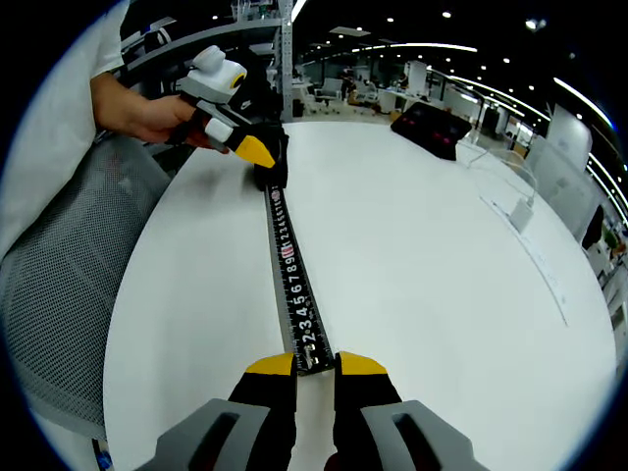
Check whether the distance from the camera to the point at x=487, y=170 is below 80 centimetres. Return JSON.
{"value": true}
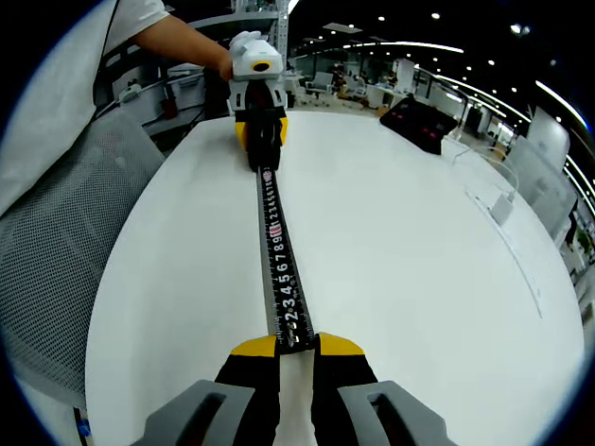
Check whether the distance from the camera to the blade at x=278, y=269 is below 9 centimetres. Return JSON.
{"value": false}
